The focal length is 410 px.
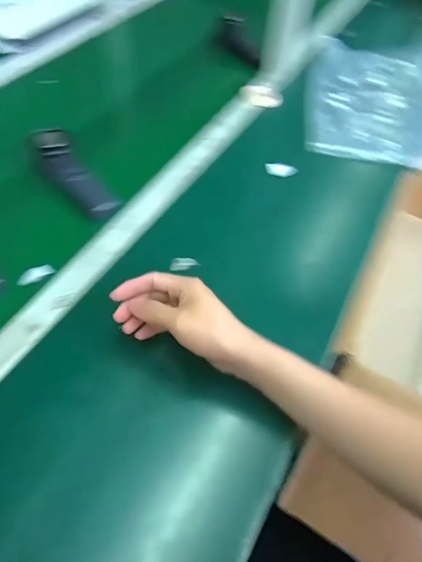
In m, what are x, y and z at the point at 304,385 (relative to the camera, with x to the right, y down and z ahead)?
(0.086, 0.096, 0.382)

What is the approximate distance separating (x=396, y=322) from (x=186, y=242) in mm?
488

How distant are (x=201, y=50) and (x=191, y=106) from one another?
4.94 inches

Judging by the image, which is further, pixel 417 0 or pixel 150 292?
pixel 417 0

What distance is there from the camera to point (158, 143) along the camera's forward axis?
3.292 feet

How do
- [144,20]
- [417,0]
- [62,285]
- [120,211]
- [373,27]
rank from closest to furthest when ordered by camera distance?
[62,285], [120,211], [144,20], [417,0], [373,27]

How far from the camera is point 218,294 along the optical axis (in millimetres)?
956

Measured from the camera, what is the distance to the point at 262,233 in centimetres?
89.5

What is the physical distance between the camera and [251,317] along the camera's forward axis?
925mm

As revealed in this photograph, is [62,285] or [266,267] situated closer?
[62,285]

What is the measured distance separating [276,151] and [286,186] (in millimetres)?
77

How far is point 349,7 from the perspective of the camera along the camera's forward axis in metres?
1.07

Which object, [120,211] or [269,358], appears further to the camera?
[120,211]

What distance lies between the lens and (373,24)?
4.178 feet

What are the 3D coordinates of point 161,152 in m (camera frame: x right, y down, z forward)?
(-0.125, -0.324, 1.014)

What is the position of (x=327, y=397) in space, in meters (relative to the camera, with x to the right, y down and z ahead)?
(0.106, 0.105, 0.376)

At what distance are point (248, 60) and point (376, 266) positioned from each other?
1.826ft

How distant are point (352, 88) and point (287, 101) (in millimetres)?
159

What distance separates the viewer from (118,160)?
997mm

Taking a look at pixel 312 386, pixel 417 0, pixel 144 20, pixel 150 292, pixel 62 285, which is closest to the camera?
pixel 312 386

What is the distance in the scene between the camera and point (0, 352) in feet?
1.52

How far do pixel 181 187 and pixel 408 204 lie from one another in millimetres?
453

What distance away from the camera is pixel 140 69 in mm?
910
